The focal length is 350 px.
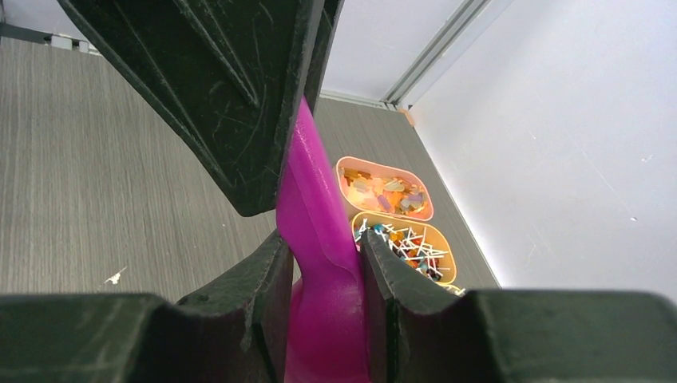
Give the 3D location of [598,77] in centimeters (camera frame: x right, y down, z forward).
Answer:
(41.8, -18.7, 54.0)

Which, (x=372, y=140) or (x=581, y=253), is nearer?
(x=581, y=253)

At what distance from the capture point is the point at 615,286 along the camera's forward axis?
52.1cm

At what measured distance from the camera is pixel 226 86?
0.306 ft

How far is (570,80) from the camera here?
57.1cm

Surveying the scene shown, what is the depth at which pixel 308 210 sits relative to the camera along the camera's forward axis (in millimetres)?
115

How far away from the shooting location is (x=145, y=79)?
0.090 meters

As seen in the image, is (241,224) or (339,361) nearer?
(339,361)

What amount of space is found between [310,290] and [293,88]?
68 mm

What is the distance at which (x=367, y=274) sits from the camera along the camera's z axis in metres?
0.108

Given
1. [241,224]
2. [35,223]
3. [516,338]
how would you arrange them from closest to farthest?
[516,338], [35,223], [241,224]

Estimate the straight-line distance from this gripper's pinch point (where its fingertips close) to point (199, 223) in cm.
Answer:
30.2

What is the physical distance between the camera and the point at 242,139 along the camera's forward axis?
0.100 m

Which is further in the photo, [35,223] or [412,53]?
[412,53]

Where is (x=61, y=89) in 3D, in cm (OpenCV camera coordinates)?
(-32.7, -12.7, 40.9)

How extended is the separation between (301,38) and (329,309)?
86 mm

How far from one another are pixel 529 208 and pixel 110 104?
0.681 m

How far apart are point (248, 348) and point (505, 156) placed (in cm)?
69.8

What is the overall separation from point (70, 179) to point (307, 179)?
366 millimetres

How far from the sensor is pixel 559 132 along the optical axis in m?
0.584

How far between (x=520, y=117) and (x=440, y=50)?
0.238 m

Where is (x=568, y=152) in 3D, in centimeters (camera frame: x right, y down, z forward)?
(39.2, -7.2, 57.4)

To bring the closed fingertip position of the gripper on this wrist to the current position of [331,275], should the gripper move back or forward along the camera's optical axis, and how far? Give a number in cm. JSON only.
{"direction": "back", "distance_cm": 2.8}

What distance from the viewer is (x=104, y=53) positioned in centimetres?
8.5

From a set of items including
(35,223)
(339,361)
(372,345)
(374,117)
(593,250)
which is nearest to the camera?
(372,345)

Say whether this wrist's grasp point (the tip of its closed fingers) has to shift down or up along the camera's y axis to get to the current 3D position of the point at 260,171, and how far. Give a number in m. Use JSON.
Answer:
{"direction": "up", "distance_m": 0.025}

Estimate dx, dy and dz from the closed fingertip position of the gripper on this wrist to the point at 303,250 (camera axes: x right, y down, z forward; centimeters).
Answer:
(-0.8, 0.1, -2.9)
